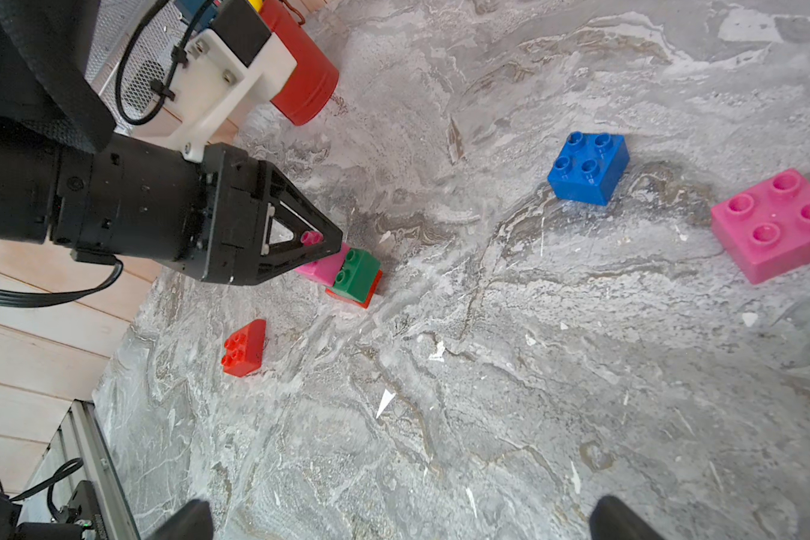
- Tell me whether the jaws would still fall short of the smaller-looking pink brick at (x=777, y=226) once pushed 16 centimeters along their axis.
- no
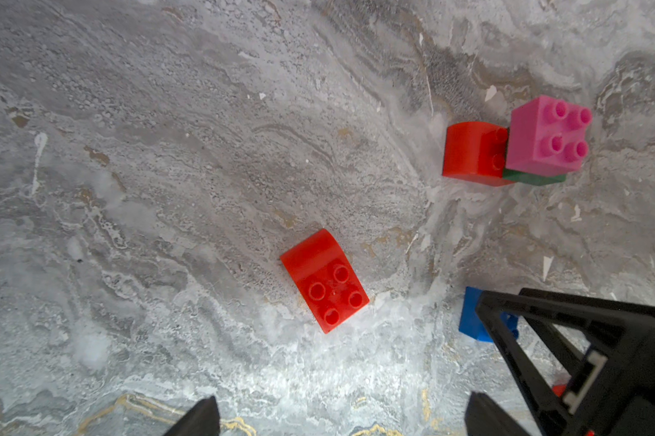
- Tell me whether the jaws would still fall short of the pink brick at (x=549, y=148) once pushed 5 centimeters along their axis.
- yes
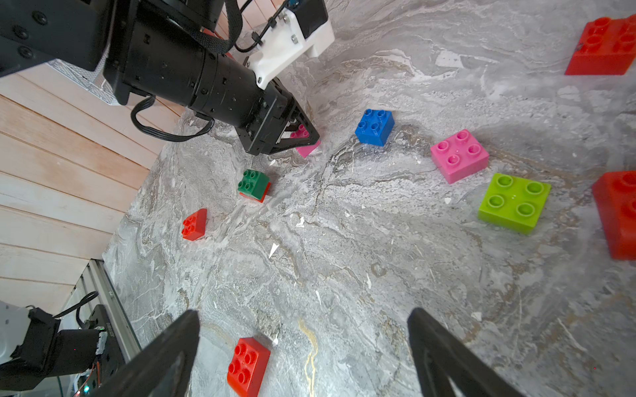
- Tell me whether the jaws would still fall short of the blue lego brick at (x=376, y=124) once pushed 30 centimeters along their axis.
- no
